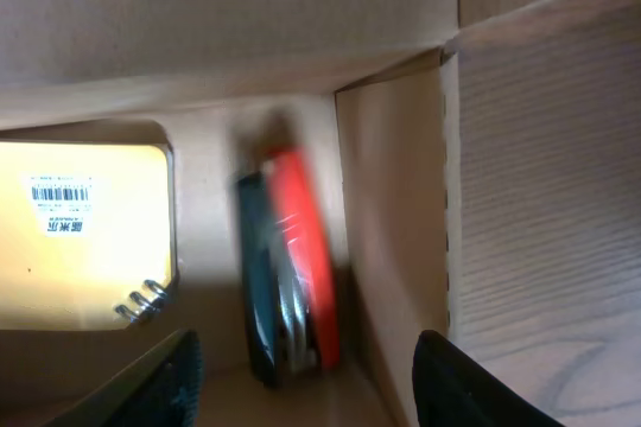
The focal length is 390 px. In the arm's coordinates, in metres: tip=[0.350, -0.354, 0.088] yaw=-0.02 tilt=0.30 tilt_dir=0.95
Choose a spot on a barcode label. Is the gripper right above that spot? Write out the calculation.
Barcode label: pixel (63, 231)
Spot straight below the gripper: (273, 258)
Offset right in the picture ≈ -0.083 m
Offset up in the picture ≈ 0.013 m
Picture right, in the arm's axes = (cos(yaw), sin(yaw)) = (cos(-0.02), sin(-0.02)) = (1.000, -0.020)
Picture up, in the arm's axes = (-sin(yaw), cos(yaw)) = (0.020, 1.000)
Move = offset right × picture right + offset up × picture up = -0.083 × (1.000, -0.020) + 0.013 × (0.020, 1.000) = (-0.083, 0.015) m
Goal = tip + move = (0.350, -0.354) + (-0.083, 0.015) = (0.267, -0.339) m
Distance to move = √((-0.083)² + 0.015²) = 0.084 m
Lined up (within 0.02 m)? 0.084 ≥ 0.02, so no
